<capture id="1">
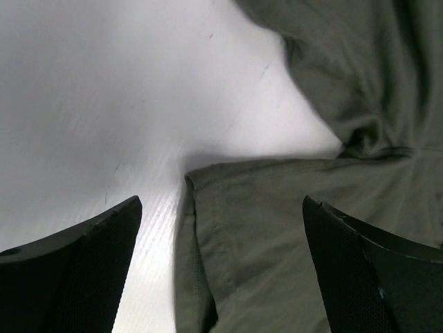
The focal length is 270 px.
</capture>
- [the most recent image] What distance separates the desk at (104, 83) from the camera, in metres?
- 0.154 meters
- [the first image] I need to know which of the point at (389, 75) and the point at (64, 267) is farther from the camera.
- The point at (389, 75)
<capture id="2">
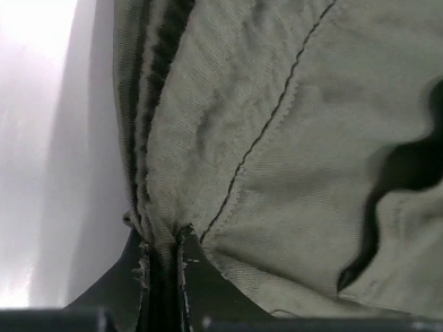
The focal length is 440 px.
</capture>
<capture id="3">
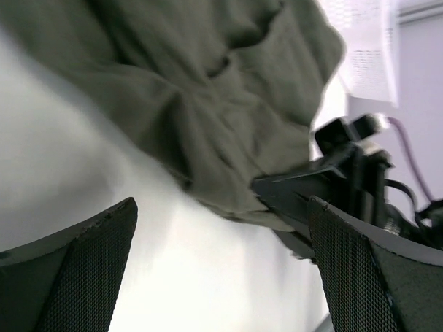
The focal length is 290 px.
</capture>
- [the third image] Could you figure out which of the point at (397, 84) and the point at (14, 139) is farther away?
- The point at (397, 84)
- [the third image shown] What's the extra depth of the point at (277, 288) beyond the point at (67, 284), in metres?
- 0.252 meters
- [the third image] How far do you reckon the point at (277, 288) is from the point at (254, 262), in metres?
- 0.077 meters
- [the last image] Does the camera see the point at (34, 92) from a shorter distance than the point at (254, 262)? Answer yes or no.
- Yes
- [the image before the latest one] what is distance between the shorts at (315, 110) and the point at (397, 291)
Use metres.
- 0.121 meters
